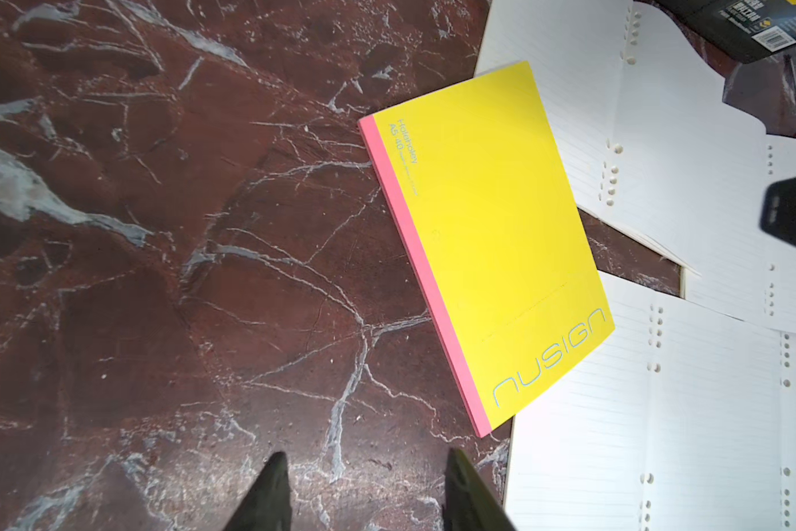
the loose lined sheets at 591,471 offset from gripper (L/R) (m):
0.18 right
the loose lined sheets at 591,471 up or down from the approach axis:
down
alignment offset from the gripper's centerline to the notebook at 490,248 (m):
0.09 right, then 0.04 down
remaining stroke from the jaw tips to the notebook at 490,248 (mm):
181
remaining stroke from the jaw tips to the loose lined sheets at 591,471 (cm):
13
